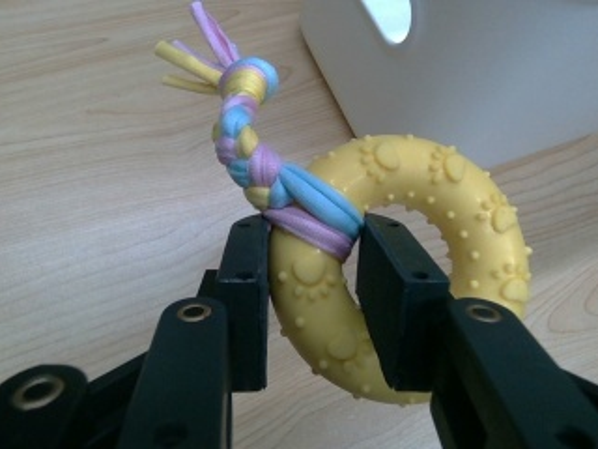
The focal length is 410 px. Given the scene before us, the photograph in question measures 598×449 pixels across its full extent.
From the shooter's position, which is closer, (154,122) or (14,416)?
(14,416)

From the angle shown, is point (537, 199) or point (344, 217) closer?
point (344, 217)

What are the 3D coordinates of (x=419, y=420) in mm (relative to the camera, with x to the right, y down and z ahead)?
(64, 105, 221)

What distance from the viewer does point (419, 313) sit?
7.3cm

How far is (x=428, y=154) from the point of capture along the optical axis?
0.300 ft

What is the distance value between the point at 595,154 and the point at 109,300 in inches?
13.80

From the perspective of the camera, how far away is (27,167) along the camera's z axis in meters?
0.23

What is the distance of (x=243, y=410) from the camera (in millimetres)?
207

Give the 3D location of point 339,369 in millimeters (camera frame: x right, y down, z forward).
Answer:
(8, 31, 87)

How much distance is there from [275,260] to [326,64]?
0.22 meters

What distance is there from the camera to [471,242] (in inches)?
3.63

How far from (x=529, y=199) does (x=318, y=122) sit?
0.506ft

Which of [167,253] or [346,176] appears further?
[167,253]

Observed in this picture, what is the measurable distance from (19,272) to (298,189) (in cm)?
20.0

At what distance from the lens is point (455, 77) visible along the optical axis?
0.599 feet

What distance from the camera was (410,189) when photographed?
0.301 ft

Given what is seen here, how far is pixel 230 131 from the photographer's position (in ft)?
0.29

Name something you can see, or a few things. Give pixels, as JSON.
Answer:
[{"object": "yellow rubber ring", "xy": [412, 201]}]
